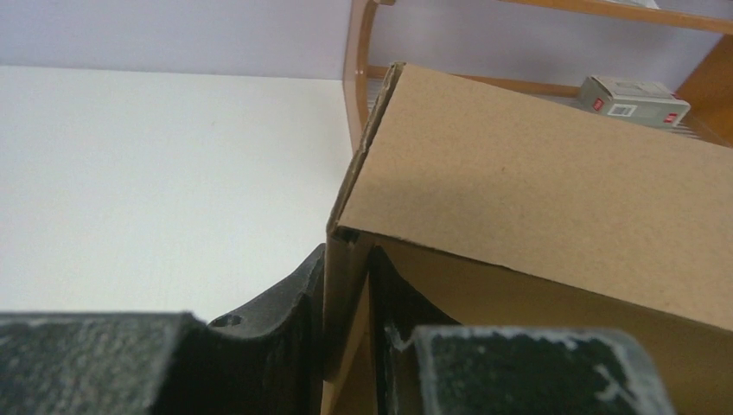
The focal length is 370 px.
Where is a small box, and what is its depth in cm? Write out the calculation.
Location: (635, 98)
Edge pixels: (580, 88), (687, 112)
Size in pixels = √((687 - 580)² + (112 - 88)²) = 110 px
True size ≈ 12.9 cm
Distance from the camera = focal length · true size / size in pixels = 370 · 12.9 / 110 = 43.4 cm
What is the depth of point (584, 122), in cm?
12.0
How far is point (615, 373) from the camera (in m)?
0.03
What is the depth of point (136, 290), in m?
0.23
